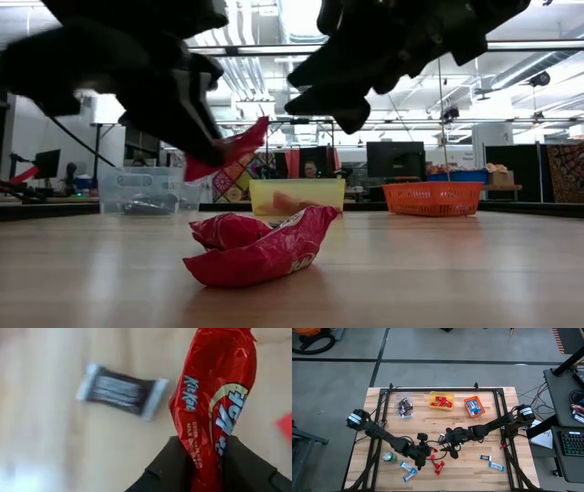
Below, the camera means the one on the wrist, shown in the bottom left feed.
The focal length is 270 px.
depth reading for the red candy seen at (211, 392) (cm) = 9.4
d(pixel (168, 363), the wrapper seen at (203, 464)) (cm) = 12.3
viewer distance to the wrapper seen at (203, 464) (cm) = 8.9
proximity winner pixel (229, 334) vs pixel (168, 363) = pixel (229, 334)
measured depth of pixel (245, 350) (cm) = 9.2
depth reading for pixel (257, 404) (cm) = 16.3
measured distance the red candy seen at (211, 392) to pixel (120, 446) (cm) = 12.1
